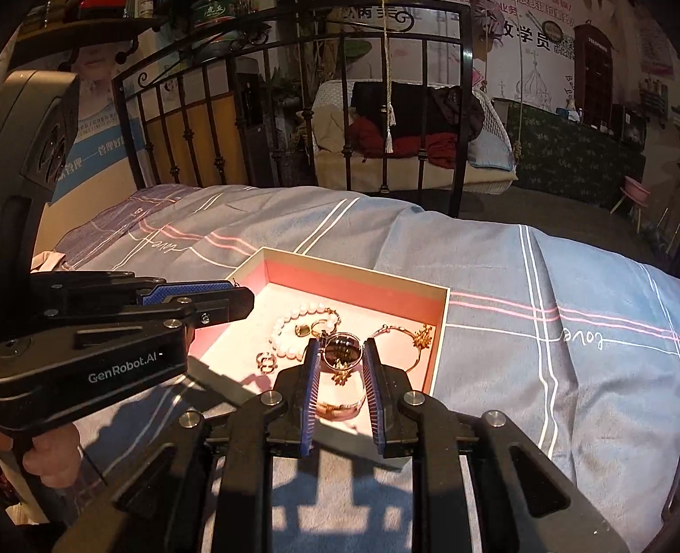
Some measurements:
[request] Please tell me the depth of the spot at <182, 422> as seen from the camera. Report lengths in m.
[reply] 0.061 m
[request] distance camera the spot at <382, 414>
Report lengths in m.
[reply] 0.072 m
[request] The spot at <413, 97> is how far from the camera in m?
[reply] 1.241 m
